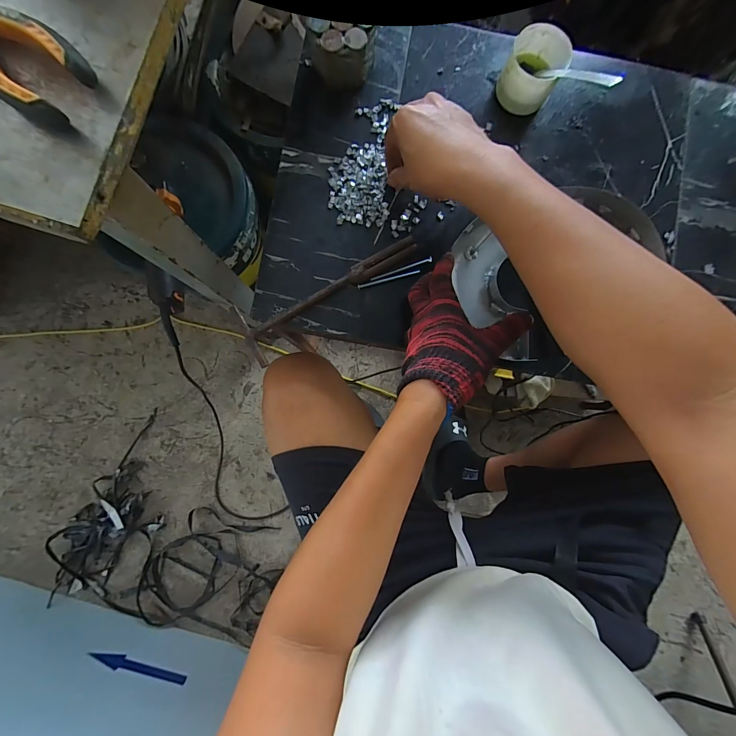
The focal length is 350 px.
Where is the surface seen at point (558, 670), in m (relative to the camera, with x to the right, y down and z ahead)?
(0.137, 0.218, 0.252)

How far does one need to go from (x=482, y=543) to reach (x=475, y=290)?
1.064 ft

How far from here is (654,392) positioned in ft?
0.762

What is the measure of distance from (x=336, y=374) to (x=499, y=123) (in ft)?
1.249

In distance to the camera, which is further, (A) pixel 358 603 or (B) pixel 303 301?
(B) pixel 303 301

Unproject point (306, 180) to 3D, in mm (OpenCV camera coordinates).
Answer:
(-74, -223, 418)

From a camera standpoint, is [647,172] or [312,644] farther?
[647,172]

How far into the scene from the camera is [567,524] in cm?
45.4

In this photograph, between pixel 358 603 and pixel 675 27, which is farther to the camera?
pixel 675 27

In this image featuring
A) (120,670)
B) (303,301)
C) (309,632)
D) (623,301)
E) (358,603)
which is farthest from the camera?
(120,670)

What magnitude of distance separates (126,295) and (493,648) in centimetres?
112.1

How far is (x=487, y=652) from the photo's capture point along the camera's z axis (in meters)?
0.296

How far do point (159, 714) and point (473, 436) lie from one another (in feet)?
3.174

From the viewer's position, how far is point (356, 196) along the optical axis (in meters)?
0.417

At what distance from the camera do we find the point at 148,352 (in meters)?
0.976

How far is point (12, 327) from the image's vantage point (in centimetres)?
94.5

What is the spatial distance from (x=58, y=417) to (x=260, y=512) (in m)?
0.601

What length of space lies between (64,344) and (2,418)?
243 mm

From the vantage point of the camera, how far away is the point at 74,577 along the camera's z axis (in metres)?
0.905

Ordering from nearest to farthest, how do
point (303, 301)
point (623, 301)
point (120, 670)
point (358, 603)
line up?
point (623, 301) → point (358, 603) → point (303, 301) → point (120, 670)

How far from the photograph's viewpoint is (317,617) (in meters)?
0.283

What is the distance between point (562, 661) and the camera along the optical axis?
25.8 centimetres

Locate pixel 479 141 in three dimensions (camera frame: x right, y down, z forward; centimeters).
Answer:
(9.6, -19.4, 30.1)
